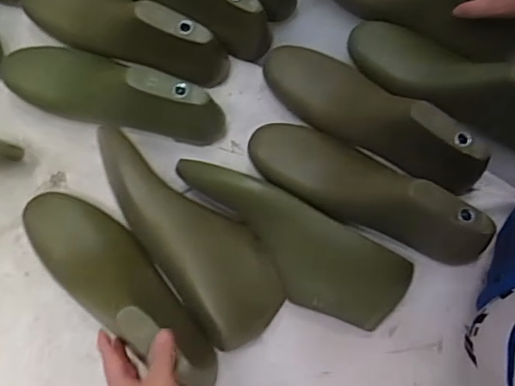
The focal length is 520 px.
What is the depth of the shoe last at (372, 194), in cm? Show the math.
Opposite edges: (250, 139), (486, 246)
Physical span: about 28.2 cm
Apparent span = sqrt((486 - 250)^2 + (246 - 139)^2) = 259 px
Depth = focal length * physical span / apparent span = 520 * 28.2 / 259 = 56.6 cm
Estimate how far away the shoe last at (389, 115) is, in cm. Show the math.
Opposite edges: (264, 61), (484, 171)
Physical span: about 27.7 cm
Apparent span = sqrt((484 - 264)^2 + (171 - 61)^2) = 246 px
Depth = focal length * physical span / apparent span = 520 * 27.7 / 246 = 58.6 cm
